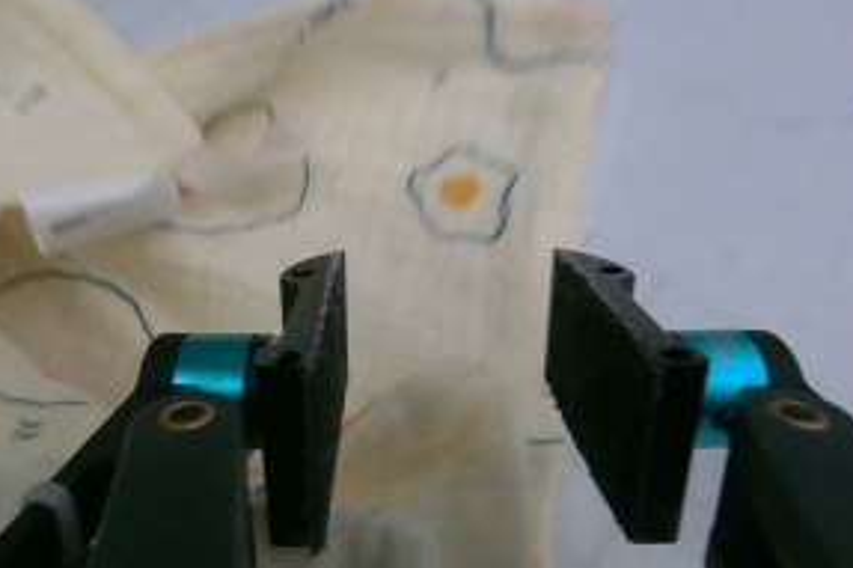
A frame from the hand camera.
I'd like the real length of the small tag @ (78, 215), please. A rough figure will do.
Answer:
About 4cm.
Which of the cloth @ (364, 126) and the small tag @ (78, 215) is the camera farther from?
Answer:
The cloth.
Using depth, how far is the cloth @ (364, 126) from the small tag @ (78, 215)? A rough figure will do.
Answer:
About 8cm apart.
